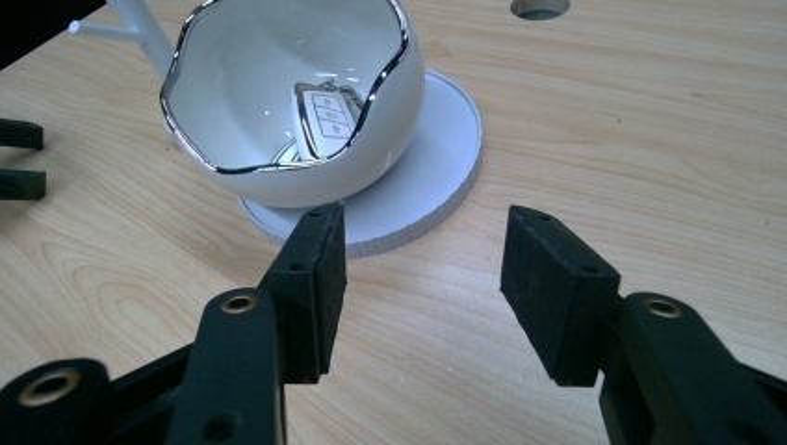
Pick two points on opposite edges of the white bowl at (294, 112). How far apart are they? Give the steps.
Actual span ≈ 13.0 cm
Edges: (162, 103), (420, 103)
Apparent span = 420 − 162 = 258 px
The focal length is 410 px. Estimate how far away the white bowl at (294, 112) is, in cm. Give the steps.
Depth = focal length × actual span ÷ apparent span = 410 × 13.0 ÷ 258 = 20.7 cm
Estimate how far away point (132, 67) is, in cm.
41.8
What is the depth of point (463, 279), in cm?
21.2
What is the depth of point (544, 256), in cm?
8.5
